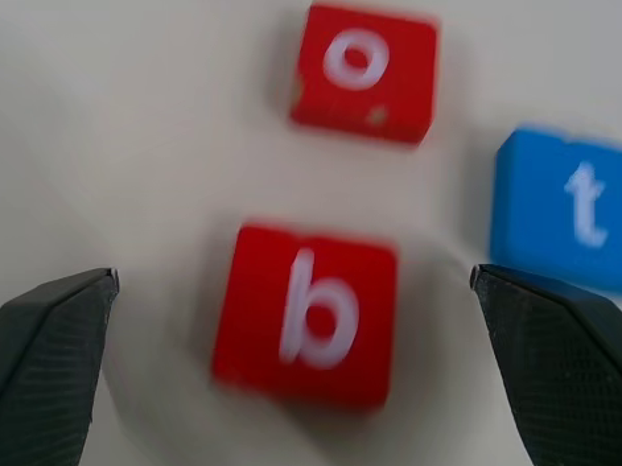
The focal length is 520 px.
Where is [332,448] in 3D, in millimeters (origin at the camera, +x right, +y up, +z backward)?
(4, -41, -99)

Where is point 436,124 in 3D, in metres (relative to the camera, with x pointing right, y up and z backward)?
(0.029, 0.025, -0.124)

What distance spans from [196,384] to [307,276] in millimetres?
30

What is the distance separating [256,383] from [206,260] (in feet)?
0.099

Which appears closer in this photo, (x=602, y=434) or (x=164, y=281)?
(x=602, y=434)

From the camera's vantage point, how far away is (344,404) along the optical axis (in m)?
0.092

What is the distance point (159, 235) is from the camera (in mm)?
109

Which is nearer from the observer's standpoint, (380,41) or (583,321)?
(583,321)

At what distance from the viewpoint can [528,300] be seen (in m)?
0.084

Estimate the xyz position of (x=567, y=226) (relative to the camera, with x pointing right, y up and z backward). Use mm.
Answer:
(50, 1, -106)

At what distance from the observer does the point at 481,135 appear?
0.124 metres

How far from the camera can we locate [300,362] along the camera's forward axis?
9.2 centimetres

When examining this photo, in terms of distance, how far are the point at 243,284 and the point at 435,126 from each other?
6.0 centimetres

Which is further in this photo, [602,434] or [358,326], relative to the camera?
[358,326]

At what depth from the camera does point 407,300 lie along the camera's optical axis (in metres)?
0.110

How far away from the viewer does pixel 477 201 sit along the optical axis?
0.392ft

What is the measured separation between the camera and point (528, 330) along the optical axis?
0.274ft

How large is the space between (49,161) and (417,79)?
0.083 metres

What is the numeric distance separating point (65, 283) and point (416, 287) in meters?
0.069

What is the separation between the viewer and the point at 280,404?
0.100 meters

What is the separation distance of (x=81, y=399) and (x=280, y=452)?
0.127ft
